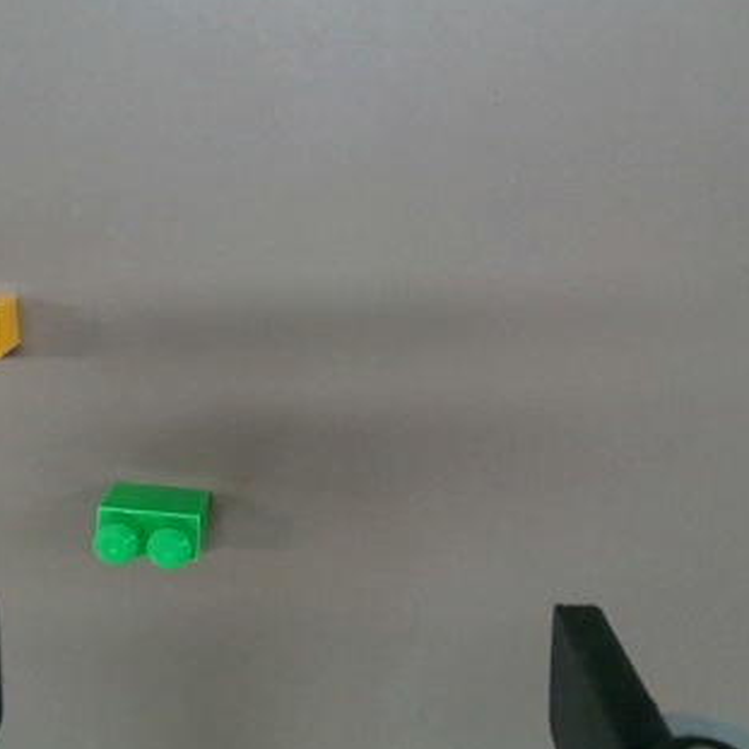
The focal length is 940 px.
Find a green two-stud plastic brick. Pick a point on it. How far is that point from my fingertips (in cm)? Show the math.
Where the fingertips would meet: pixel (281, 623), depth ≈ 16.4 cm
Green two-stud plastic brick: pixel (157, 523), depth ≈ 55.9 cm
Forward = object depth - fingertip depth = 55.9 - 16.4 = 39.5 cm
Right of the fingertips ≈ -9.9 cm
Down from the fingertips ≈ 9.0 cm
Distance = √(forward² + right² + down²) = √(39.5² + (-9.9)² + 9.0²) = 41.7 cm
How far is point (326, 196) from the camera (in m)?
0.563
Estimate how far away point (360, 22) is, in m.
0.545
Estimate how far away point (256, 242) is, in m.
0.568
